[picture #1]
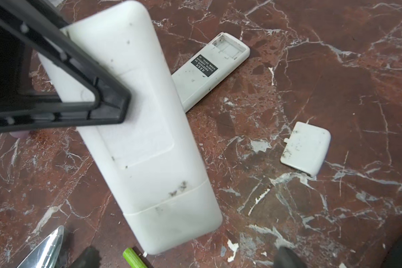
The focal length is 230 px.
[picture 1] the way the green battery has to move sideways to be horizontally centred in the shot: right.
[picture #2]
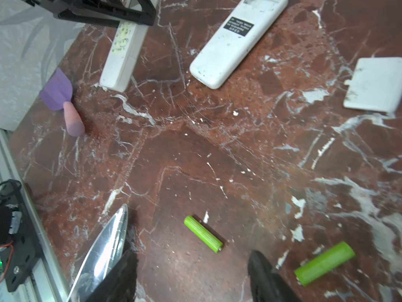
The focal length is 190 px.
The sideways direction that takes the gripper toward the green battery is right.
